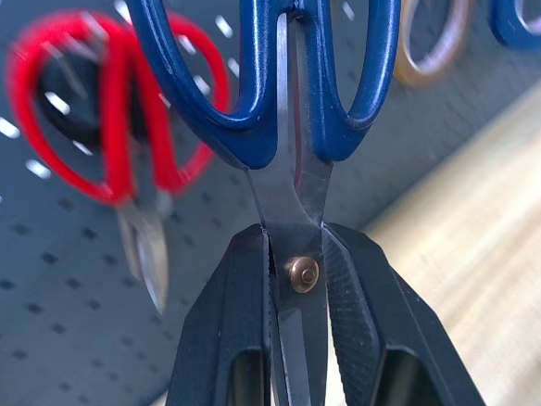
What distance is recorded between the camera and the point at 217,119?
0.255 feet

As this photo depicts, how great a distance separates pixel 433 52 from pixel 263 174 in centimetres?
26.2

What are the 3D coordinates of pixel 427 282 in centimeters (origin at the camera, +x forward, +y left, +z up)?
(31.6, -13.5, -6.9)

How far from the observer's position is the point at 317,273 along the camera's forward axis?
10.0cm

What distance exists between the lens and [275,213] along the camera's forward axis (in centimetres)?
9.5

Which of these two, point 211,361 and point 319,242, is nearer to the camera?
point 211,361

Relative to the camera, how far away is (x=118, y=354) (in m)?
0.261

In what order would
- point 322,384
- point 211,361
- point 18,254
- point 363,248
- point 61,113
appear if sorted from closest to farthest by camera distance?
point 211,361
point 363,248
point 322,384
point 61,113
point 18,254

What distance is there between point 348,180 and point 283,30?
238mm

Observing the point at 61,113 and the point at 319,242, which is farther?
the point at 61,113

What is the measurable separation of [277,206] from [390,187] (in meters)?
0.290

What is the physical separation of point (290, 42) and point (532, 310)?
0.302 metres

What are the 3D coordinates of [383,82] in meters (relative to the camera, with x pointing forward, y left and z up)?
(0.102, -0.031, 0.034)

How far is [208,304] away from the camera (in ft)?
0.228

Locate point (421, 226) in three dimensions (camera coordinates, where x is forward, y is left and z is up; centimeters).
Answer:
(35.3, -14.5, -2.3)

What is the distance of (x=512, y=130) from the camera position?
407 millimetres

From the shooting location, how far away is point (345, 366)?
0.074 metres

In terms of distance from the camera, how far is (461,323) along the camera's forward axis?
0.287 metres

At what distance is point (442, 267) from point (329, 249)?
10.69 inches

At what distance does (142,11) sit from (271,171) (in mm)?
44

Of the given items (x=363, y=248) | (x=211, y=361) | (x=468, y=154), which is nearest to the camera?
(x=211, y=361)

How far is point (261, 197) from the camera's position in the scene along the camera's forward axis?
0.094 meters

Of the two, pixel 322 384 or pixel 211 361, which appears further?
pixel 322 384
